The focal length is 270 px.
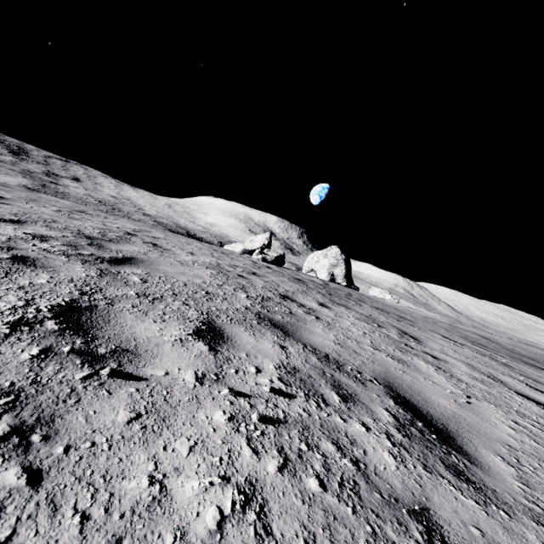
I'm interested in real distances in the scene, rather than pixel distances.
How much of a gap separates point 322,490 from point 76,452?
1019 millimetres

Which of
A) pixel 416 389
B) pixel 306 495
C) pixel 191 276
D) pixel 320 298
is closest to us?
pixel 306 495

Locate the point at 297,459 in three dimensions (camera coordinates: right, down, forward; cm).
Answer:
(13, 92, 134)

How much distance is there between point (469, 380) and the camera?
3.94 meters

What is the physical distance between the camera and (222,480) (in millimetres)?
1097

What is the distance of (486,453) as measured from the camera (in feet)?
6.78

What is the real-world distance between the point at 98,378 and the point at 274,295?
4154 millimetres

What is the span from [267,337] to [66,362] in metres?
1.79

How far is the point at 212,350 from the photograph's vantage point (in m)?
2.17

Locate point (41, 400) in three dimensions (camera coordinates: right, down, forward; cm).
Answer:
(-100, 56, 118)

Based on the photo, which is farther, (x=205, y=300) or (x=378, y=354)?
(x=378, y=354)

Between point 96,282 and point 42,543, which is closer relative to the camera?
point 42,543

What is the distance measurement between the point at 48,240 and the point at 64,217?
376 centimetres

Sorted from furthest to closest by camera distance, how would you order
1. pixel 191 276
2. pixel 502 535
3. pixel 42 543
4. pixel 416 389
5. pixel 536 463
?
pixel 191 276 → pixel 416 389 → pixel 536 463 → pixel 502 535 → pixel 42 543

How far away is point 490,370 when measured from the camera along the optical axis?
16.6ft

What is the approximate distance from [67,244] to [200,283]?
1.96m

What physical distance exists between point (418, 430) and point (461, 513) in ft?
2.32

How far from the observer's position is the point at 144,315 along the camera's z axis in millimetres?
2363

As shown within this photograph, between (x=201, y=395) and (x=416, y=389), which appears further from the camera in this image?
(x=416, y=389)

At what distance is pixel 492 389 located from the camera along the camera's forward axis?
12.6 feet

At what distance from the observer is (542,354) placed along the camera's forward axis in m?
14.8

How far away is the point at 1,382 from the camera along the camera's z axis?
1208 mm

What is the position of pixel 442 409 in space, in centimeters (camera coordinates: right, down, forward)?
(164, 132, 262)
